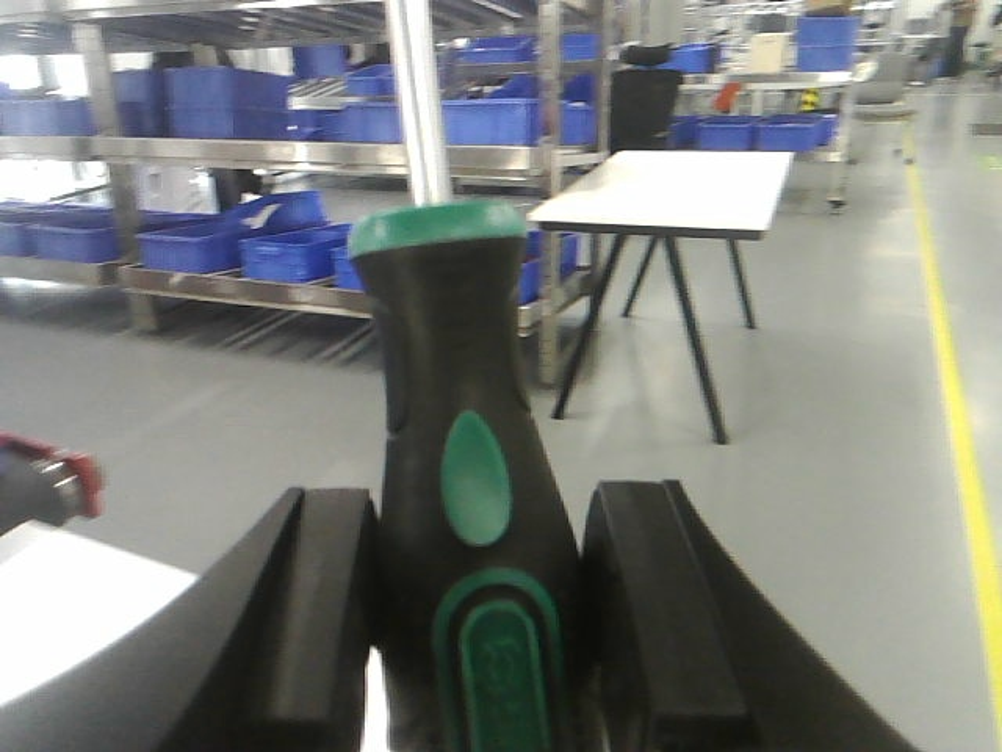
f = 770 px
Measured across, the blue bin at (x=213, y=86) comes to 0.16 metres.
The distance between the lens and the blue bin at (x=213, y=86) is 3.11 metres.
Measured along its longest side, the blue bin at (x=213, y=86) is about 0.48 metres.
